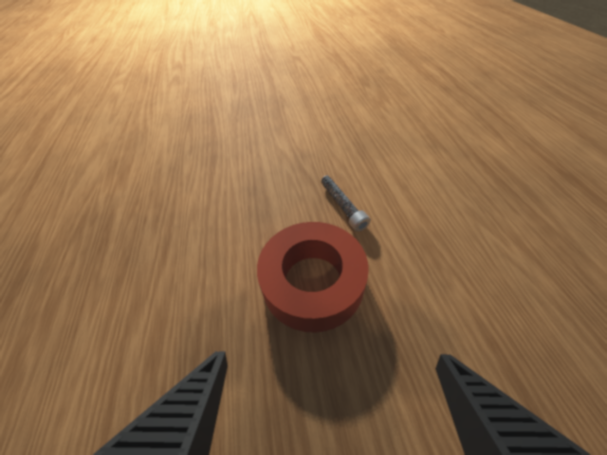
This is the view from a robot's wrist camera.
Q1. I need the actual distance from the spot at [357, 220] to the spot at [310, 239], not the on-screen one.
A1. 4 centimeters

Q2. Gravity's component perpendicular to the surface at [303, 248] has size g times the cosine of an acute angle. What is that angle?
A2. 90°

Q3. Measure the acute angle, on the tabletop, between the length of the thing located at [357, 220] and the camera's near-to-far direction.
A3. 23°

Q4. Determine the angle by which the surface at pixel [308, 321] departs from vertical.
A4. 2°

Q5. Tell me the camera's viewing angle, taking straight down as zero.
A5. 39°

